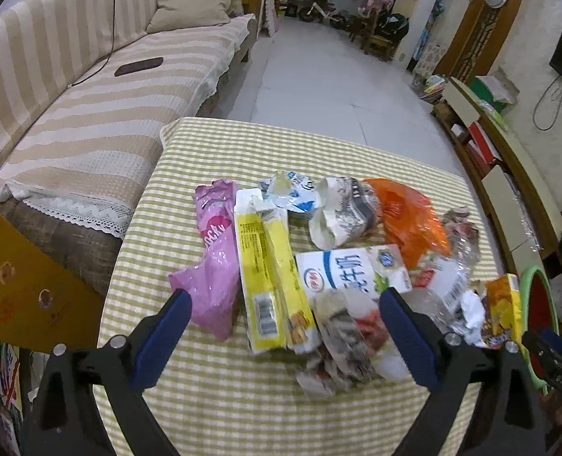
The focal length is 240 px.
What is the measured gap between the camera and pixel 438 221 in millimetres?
167

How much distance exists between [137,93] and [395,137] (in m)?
1.30

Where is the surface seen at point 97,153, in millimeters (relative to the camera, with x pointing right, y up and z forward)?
(-348, 137, 338)

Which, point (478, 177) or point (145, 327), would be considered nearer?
point (145, 327)

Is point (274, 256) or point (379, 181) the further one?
point (379, 181)

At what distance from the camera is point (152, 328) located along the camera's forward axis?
2.94 inches

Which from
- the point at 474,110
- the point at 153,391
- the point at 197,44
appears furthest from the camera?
the point at 474,110

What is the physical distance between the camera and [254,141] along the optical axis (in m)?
0.32

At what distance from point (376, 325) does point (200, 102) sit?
0.64m

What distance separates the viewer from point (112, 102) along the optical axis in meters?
0.43

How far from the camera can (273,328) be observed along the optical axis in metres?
0.18

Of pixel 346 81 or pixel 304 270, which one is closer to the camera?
pixel 304 270

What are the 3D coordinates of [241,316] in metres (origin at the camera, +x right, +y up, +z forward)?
(-0.035, -0.079, 0.203)

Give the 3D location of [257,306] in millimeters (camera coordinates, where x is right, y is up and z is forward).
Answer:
(-18, -61, 179)

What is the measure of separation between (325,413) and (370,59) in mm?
3001

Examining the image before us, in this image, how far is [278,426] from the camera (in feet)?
0.51

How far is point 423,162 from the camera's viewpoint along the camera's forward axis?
45.21 inches

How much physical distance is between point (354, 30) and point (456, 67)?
176.6cm

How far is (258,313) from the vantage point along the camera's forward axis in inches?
7.00

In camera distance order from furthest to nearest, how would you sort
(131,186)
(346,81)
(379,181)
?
(346,81) > (131,186) > (379,181)

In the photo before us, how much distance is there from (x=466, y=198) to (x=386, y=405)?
385mm

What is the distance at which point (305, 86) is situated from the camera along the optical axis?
135.4 centimetres

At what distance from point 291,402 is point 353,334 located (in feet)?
0.30
